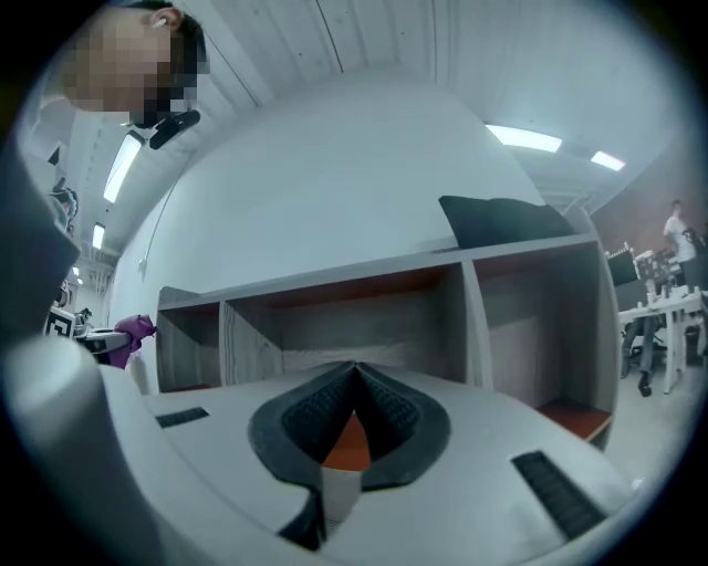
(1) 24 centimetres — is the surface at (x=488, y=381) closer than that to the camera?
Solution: Yes
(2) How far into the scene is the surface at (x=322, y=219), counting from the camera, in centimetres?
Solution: 36.4 centimetres
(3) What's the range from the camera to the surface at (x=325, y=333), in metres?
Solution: 0.299 metres
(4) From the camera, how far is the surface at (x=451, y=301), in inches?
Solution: 7.5 inches
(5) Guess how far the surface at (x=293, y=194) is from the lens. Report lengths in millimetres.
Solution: 408 millimetres
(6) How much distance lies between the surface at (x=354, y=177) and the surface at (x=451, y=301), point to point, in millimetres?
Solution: 358 millimetres
